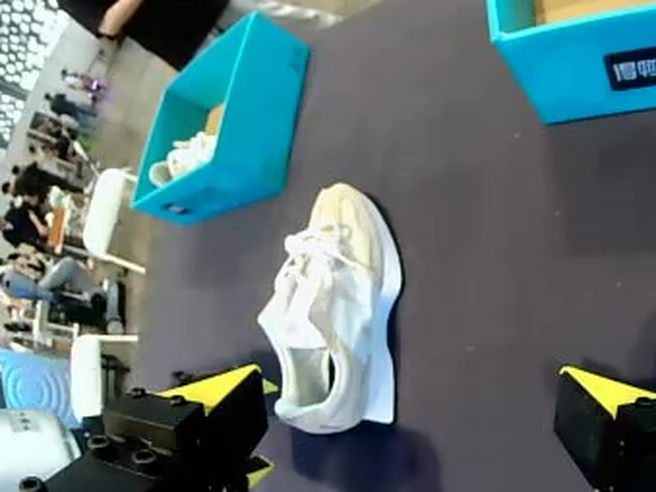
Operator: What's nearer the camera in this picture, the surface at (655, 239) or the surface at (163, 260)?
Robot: surface at (655, 239)
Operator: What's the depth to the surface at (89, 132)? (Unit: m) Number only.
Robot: 6.007
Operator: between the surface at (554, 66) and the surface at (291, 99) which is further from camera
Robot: surface at (291, 99)
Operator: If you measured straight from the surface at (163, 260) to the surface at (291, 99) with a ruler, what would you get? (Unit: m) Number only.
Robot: 0.522
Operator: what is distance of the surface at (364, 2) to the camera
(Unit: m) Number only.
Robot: 2.036
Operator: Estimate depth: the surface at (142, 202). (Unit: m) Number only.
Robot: 0.755
